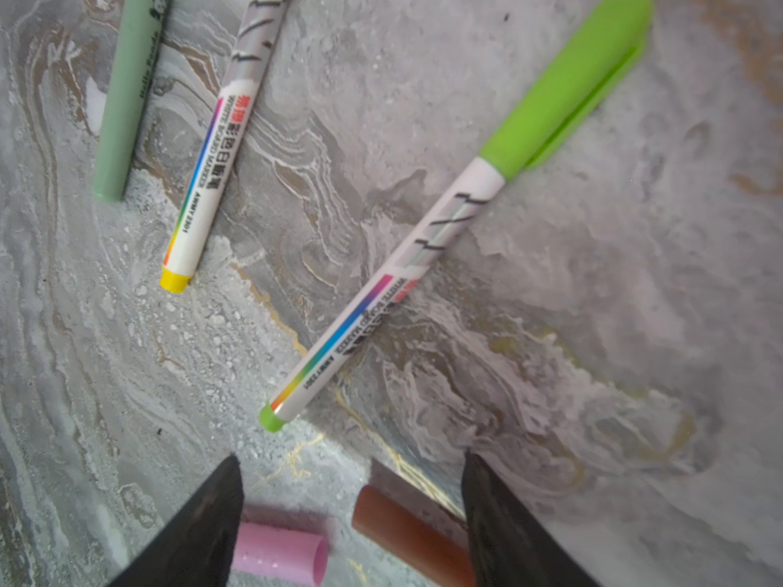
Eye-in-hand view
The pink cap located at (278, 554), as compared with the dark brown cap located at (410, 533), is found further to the left in the image.
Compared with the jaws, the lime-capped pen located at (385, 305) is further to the right in the image.
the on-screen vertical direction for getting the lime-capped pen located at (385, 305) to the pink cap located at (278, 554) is down
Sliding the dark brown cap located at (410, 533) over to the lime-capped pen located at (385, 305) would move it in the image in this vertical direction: up.
